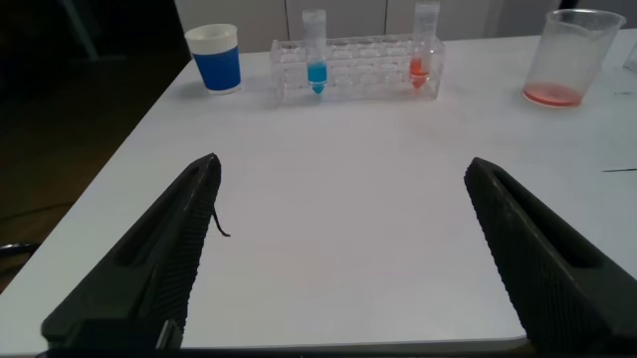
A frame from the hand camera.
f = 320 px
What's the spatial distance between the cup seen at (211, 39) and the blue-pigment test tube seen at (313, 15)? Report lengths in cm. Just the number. 15.0
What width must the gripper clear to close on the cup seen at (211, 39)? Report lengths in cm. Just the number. 6.4
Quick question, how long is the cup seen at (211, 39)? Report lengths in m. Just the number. 0.105
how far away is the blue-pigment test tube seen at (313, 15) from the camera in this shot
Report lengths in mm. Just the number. 414
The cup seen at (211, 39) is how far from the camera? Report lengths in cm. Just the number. 45.4
